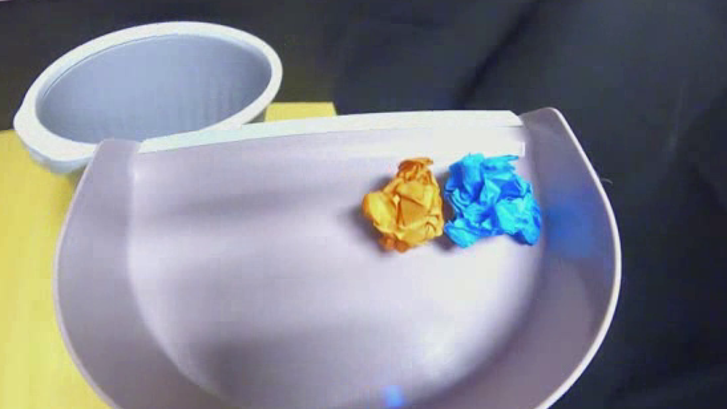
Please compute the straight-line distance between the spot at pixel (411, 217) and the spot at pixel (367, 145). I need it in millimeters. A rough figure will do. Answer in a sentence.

The distance is about 41 millimeters.

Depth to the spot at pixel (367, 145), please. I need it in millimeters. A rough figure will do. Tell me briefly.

180 millimeters or so.

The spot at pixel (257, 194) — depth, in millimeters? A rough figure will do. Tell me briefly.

Depth: 176 millimeters.

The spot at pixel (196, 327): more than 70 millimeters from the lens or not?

yes

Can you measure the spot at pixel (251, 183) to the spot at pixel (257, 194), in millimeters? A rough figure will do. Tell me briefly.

6 millimeters

